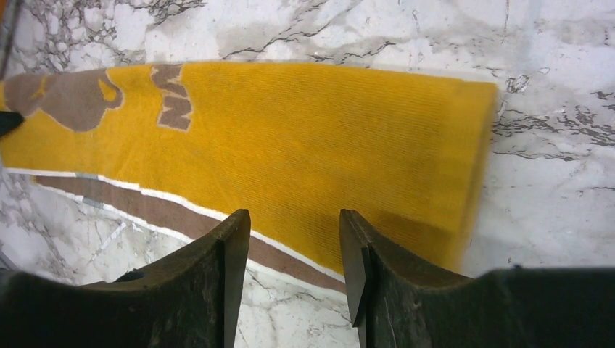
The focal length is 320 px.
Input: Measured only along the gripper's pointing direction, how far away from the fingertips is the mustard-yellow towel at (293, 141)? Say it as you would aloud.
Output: Five centimetres
